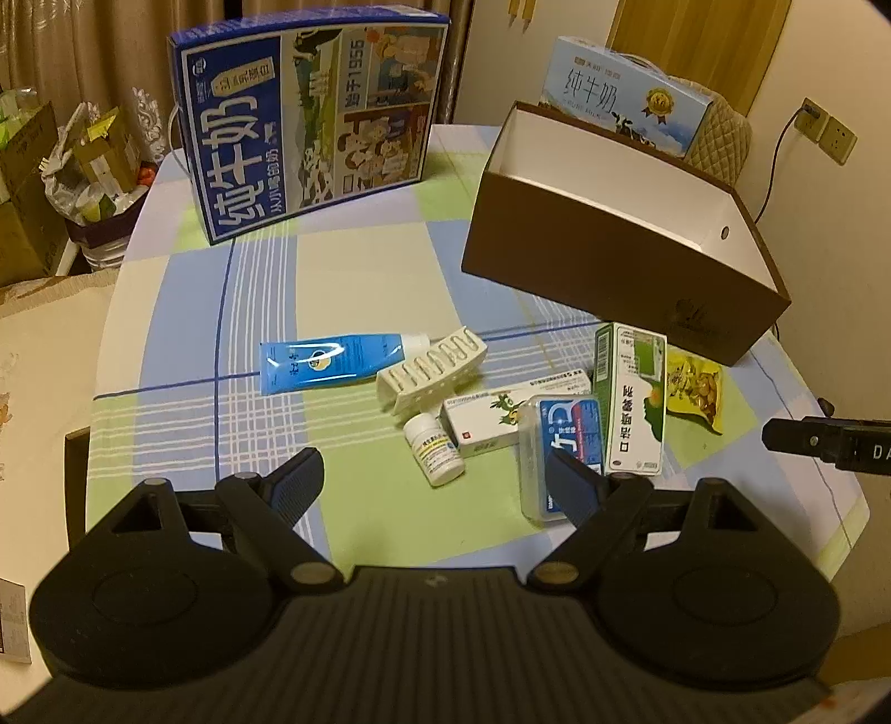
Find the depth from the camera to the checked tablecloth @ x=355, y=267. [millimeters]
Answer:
408 mm
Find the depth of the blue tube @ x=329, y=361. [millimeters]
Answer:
330 mm
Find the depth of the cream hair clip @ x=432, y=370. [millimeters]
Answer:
299 mm
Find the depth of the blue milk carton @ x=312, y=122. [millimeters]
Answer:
360 mm
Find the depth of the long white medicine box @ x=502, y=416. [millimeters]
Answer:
301 mm
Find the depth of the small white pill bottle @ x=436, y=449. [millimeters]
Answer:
277 mm
